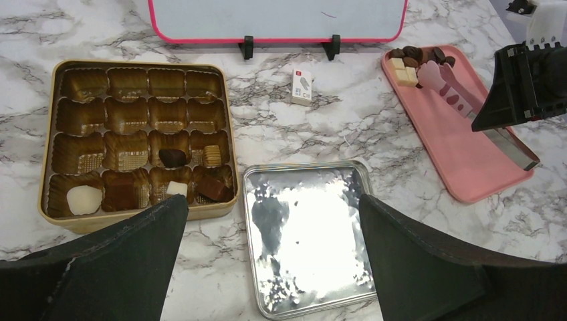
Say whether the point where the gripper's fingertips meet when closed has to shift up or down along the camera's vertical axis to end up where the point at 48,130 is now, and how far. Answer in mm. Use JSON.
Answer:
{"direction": "up", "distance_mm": 51}

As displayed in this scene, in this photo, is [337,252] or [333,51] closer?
[337,252]

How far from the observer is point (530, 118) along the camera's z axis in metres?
0.362

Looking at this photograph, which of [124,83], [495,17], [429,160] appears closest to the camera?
[124,83]

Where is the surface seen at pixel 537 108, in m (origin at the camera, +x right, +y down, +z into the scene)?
(0.306, -0.068, 0.349)

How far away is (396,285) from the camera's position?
0.101 m

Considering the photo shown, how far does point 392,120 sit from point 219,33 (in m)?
0.310

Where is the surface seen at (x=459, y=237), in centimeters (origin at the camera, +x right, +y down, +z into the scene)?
(26.7, 11.3, 44.2)

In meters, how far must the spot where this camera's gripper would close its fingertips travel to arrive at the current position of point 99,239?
0.079

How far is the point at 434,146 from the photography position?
0.493 m

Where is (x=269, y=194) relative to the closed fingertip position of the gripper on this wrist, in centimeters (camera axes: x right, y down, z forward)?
(-1.4, 2.1, 23.0)

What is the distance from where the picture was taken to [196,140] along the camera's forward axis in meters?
0.342

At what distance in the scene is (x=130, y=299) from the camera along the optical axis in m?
0.093

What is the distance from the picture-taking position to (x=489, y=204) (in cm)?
48.4

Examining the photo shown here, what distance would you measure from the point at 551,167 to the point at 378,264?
2.180 feet

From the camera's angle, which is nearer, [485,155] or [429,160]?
[429,160]

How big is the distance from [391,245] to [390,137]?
1.321 feet

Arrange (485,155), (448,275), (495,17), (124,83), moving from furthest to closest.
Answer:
1. (495,17)
2. (485,155)
3. (124,83)
4. (448,275)

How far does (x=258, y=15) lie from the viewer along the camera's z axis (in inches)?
16.72

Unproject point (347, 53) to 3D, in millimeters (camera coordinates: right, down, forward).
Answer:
(111, -201, 524)

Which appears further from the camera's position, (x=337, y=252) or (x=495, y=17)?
(x=495, y=17)

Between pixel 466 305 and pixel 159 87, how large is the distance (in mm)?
376

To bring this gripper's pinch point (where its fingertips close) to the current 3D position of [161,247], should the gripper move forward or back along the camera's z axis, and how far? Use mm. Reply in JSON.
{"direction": "back", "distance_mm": 33}

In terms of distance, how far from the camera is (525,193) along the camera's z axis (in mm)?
520

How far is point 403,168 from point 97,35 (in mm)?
489

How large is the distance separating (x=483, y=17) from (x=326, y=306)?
31.19 inches

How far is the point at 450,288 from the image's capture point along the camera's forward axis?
2.71 inches
